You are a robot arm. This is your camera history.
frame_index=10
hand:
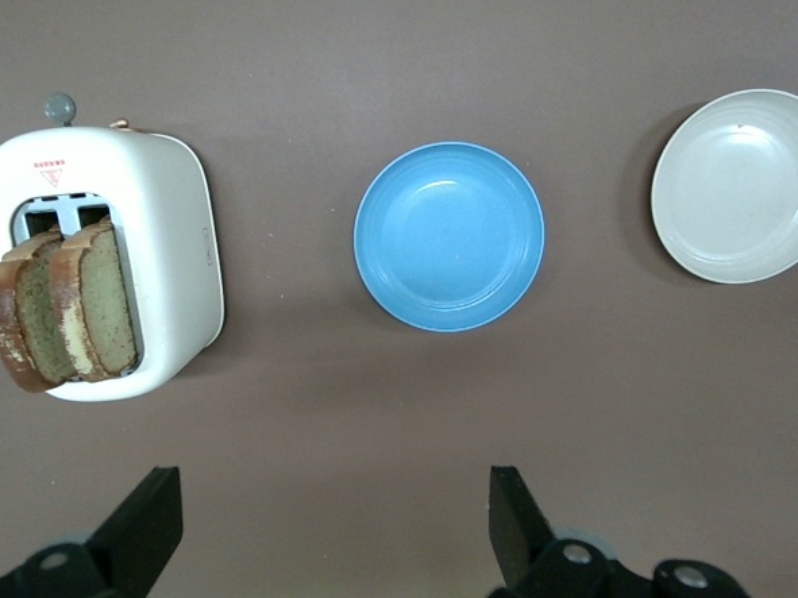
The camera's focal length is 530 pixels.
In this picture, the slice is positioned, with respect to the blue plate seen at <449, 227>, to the left.
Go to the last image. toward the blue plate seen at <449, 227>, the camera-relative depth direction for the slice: farther
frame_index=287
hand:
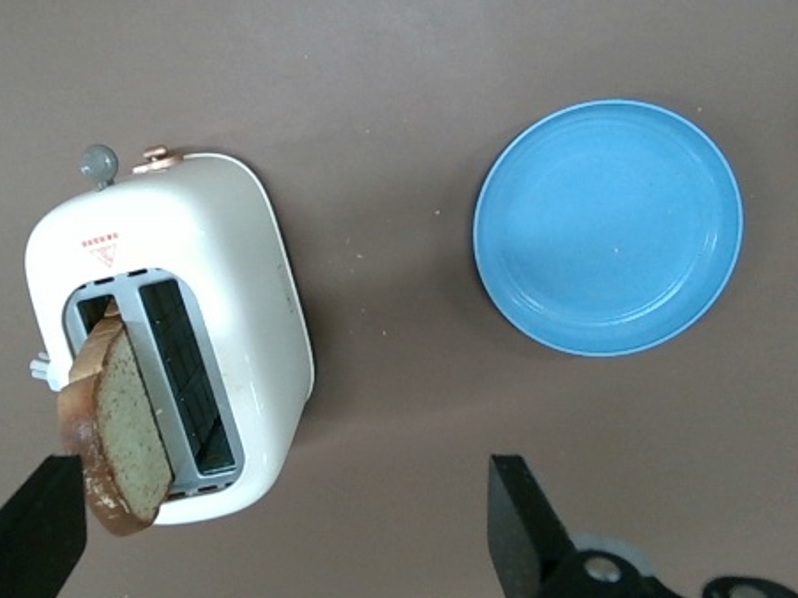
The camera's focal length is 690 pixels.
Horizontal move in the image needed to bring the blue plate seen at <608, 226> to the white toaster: left.
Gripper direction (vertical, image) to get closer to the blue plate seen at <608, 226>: up.
